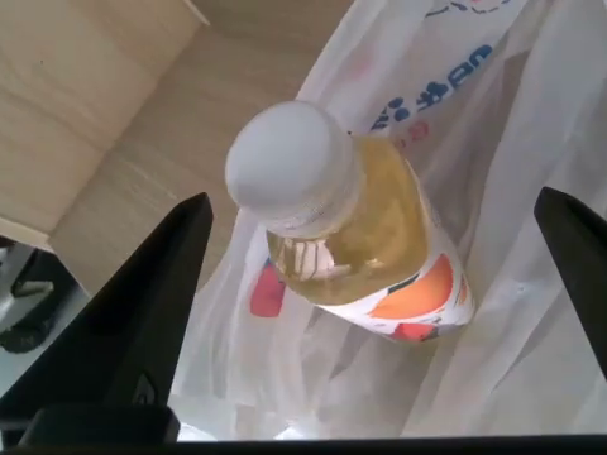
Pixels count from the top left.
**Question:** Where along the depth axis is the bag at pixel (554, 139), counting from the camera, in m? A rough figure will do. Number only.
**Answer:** 0.25

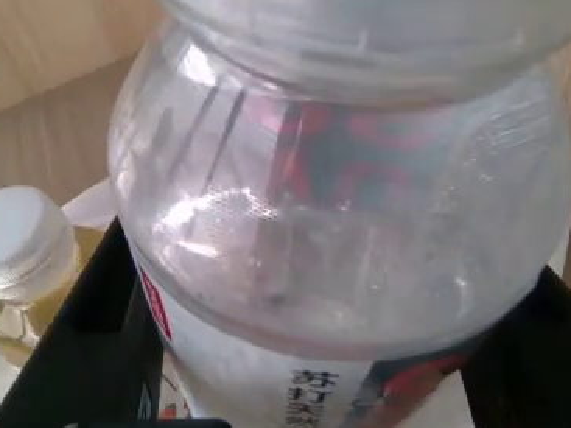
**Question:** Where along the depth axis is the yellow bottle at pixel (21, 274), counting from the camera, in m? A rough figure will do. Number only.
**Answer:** 0.16

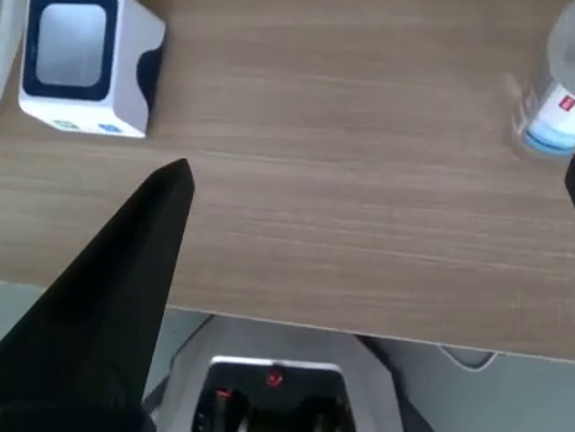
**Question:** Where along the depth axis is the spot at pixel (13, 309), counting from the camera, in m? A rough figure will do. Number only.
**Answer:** 1.39

